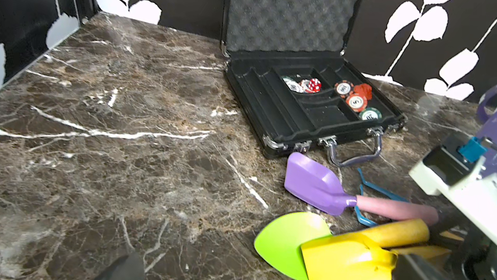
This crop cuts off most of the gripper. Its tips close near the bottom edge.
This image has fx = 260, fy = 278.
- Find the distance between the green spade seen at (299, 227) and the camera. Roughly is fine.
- 29 cm
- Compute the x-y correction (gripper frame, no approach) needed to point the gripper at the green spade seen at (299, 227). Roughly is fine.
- 4 cm right, 15 cm down
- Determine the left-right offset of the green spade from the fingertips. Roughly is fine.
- 4 cm right
